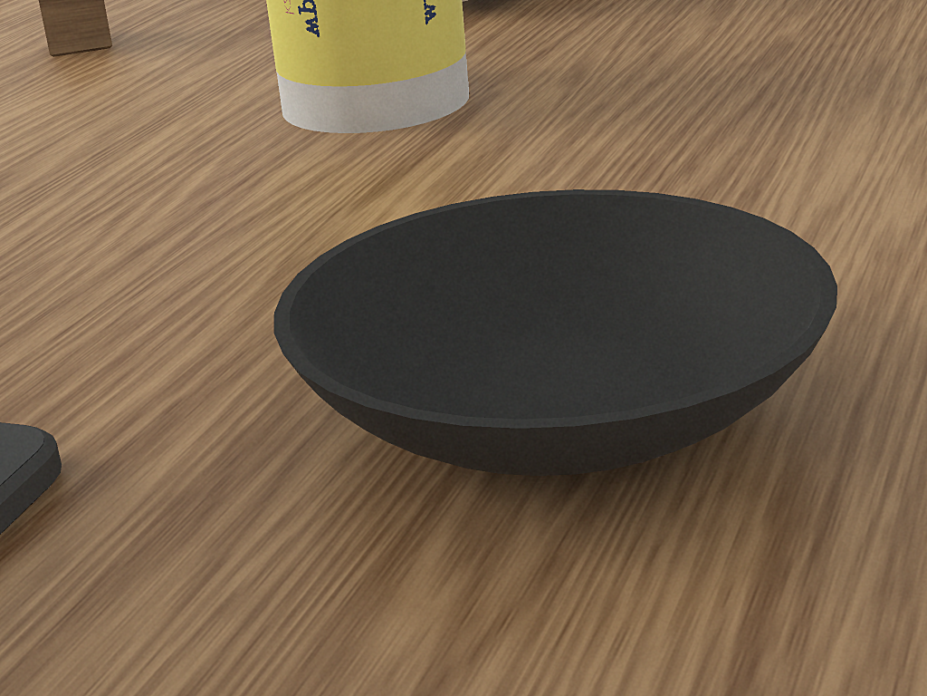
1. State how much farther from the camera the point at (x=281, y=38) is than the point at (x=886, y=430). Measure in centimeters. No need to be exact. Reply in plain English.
19 centimeters more distance.
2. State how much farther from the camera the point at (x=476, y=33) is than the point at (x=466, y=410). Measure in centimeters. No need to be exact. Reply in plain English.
27 centimeters more distance.
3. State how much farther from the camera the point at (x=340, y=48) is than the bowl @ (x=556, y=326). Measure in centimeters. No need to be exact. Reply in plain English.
13 centimeters more distance.
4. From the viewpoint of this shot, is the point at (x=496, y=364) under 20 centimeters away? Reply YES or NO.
NO
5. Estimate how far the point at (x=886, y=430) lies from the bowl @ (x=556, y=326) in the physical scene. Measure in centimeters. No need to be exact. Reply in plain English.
Around 8 centimeters.
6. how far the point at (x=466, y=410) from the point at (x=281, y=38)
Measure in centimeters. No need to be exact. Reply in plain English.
21 centimeters or so.
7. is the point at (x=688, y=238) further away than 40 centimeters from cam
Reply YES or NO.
NO
